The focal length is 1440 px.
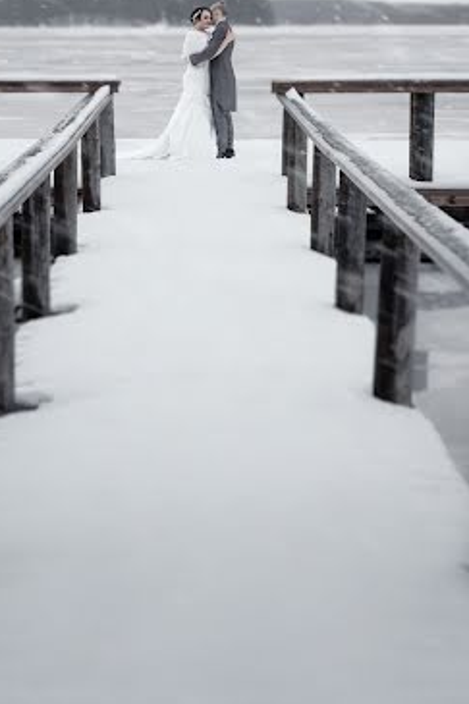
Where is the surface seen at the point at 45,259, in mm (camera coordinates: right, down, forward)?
(-846, -415, 6442)

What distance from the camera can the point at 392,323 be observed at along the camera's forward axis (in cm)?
512

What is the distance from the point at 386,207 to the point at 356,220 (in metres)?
1.85

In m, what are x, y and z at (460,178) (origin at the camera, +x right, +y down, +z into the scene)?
(2.00, -1.54, 12.80)

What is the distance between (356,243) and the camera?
6.58 metres

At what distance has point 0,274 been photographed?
15.6 feet

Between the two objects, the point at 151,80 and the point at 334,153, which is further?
the point at 151,80

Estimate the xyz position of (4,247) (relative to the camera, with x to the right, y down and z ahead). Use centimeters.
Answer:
(-76, -35, 479)

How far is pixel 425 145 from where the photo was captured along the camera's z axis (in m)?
12.2

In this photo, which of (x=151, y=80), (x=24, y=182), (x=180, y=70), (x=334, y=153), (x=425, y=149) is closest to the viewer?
(x=24, y=182)

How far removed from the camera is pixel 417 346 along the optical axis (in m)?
9.88

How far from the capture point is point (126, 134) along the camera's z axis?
27.4m

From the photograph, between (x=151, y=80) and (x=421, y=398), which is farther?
(x=151, y=80)

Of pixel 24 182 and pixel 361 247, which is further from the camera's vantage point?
pixel 361 247

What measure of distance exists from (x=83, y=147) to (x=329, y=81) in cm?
266

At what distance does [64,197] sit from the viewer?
8.22 metres

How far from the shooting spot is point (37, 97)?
43945 mm

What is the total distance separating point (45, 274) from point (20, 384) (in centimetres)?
129

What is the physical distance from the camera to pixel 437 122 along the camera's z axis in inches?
1247

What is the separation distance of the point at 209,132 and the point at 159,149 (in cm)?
56

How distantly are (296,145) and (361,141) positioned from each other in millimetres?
8203

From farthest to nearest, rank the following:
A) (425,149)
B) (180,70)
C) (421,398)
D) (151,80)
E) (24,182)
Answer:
(180,70), (151,80), (425,149), (421,398), (24,182)

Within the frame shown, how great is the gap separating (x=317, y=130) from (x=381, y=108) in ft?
106
